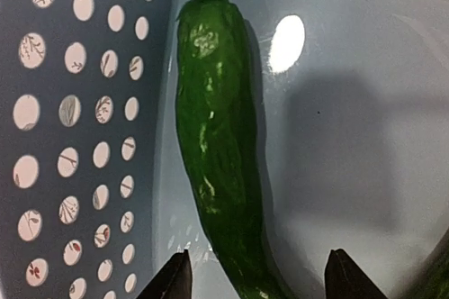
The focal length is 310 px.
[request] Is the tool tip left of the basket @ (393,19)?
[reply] yep
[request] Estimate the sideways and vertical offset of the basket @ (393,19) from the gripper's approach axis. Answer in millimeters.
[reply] 53mm right, 72mm up
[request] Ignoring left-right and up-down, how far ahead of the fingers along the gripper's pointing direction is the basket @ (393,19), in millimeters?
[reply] approximately 49mm
